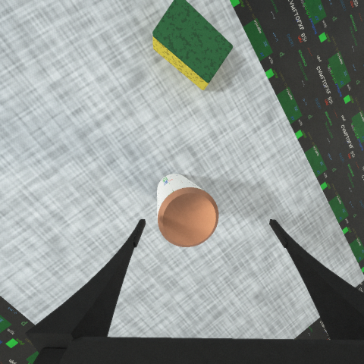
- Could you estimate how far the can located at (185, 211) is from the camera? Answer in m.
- 0.144 meters
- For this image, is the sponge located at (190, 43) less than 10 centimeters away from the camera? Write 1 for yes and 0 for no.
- 0
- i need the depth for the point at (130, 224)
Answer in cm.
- 27.5 centimeters
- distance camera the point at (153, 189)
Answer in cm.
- 27.2 centimeters
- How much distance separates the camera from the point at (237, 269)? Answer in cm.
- 31.3 centimeters
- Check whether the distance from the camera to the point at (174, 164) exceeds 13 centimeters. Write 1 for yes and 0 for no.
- 1
